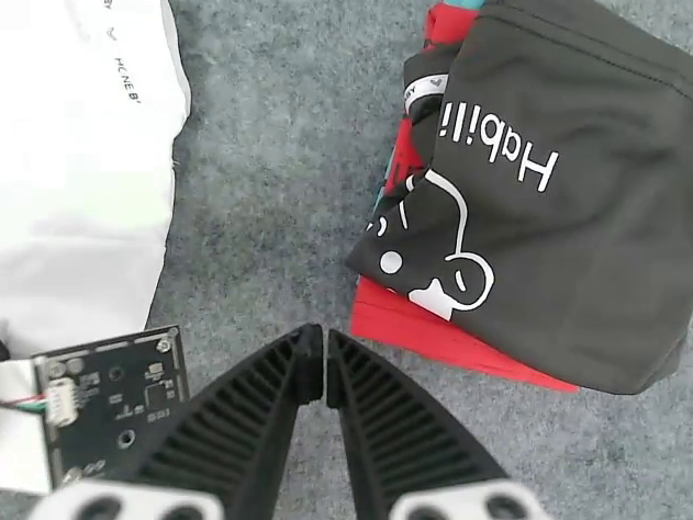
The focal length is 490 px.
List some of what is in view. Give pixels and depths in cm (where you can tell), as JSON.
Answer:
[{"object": "small circuit board", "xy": [104, 396]}, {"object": "red shirt", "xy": [435, 336], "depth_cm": 23.9}, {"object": "folded black shirt", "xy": [546, 204], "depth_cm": 23.0}]

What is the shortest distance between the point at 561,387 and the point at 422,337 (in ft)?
0.256

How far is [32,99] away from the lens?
232mm

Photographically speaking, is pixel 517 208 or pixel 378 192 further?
pixel 378 192

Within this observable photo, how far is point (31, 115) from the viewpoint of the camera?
0.233 meters

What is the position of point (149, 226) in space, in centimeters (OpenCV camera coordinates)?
(-9.7, -1.7, 24.7)

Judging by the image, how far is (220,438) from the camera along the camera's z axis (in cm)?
9.0

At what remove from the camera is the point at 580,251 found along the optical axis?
22.7 cm

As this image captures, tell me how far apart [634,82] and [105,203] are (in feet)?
0.830

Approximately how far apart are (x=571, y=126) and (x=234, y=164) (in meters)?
0.167

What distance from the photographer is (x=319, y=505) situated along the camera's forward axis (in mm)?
272

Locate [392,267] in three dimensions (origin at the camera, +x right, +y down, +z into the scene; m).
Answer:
(0.022, 0.003, 0.234)

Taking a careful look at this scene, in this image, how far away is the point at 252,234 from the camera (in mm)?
264

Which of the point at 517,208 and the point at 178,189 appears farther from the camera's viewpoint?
the point at 178,189

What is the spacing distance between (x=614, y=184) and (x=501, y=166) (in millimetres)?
58

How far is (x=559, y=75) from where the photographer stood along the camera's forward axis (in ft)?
0.728

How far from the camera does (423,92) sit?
0.233 m
